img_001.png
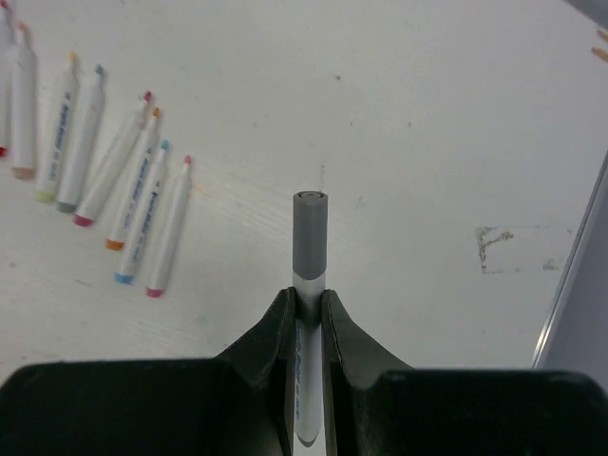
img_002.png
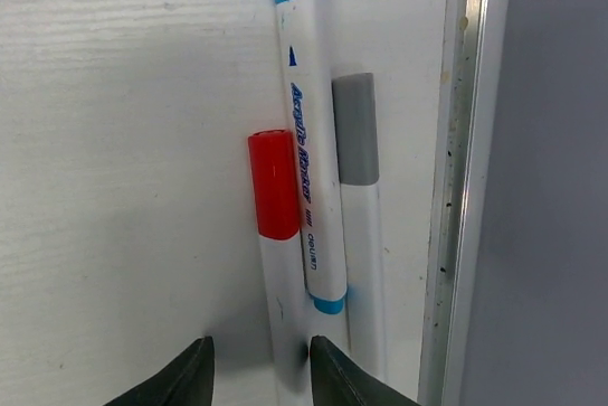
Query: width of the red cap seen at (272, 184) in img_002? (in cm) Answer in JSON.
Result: {"value_cm": 1.3}
